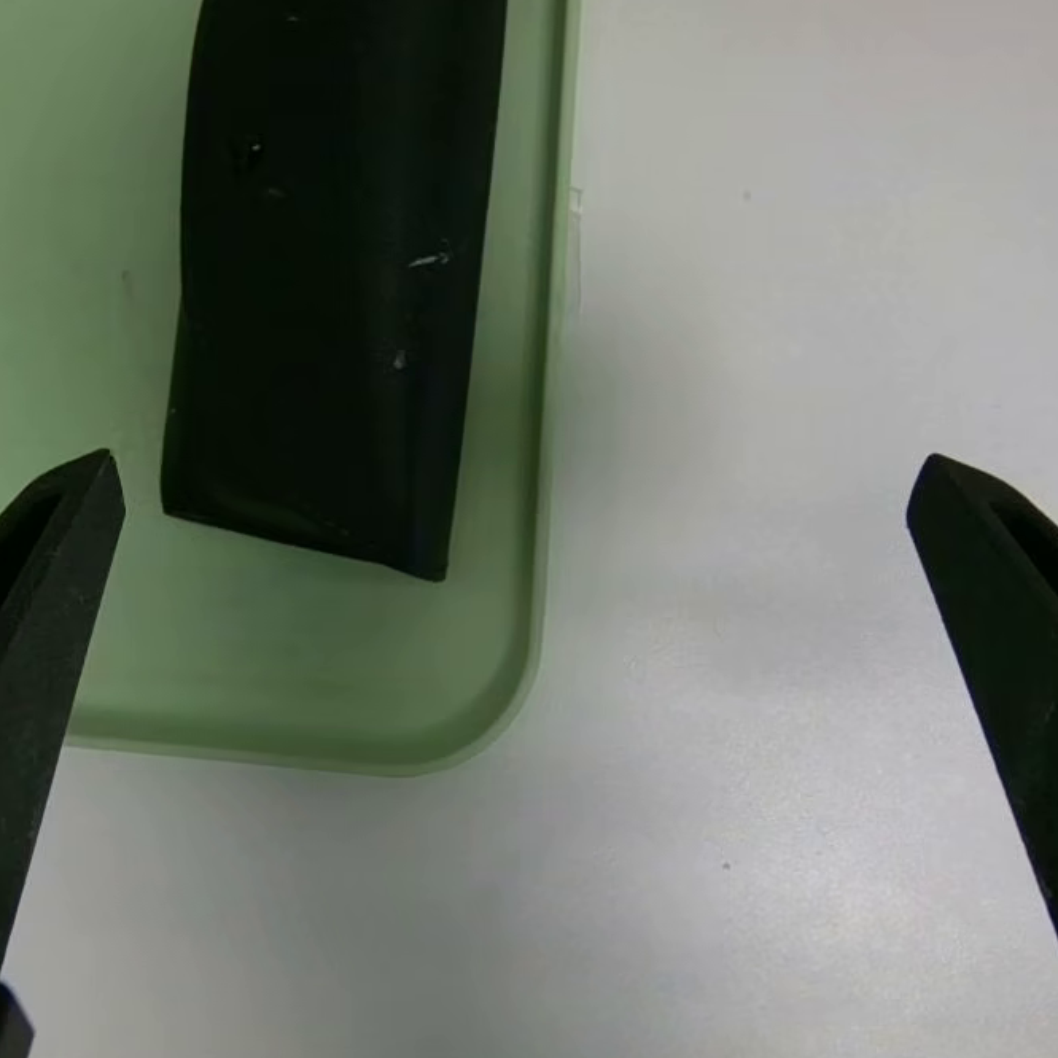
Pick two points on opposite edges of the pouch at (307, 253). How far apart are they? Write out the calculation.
Physical size ≈ 6.5 cm
Edge pixels: (182, 242), (479, 269)
Apparent size = √((479 − 182)² + (269 − 242)²) = 298 px
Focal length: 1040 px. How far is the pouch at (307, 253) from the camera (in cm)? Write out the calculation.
Depth = focal length × physical size ÷ apparent size = 1040 × 6.5 ÷ 298 = 22.7 cm
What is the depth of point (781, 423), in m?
0.24
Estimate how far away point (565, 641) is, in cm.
24.9
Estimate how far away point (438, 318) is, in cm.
21.1
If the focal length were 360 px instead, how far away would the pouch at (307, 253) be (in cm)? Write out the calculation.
Depth = focal length × physical size ÷ apparent size = 360 × 6.5 ÷ 298 = 7.9 cm
